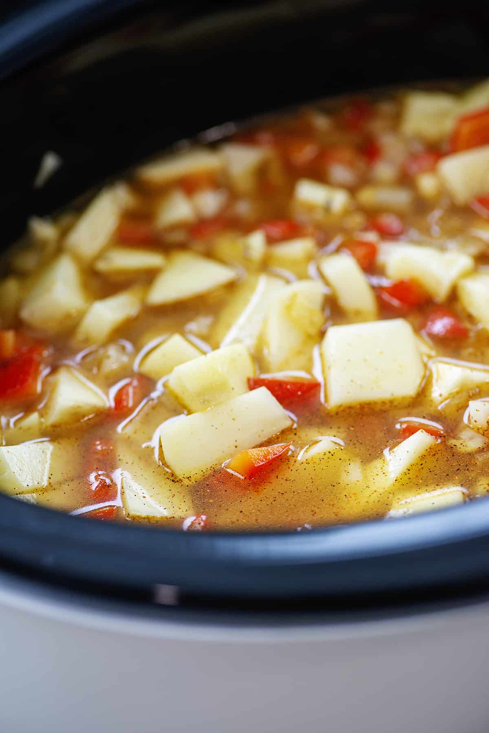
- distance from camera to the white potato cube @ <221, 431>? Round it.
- 26 cm
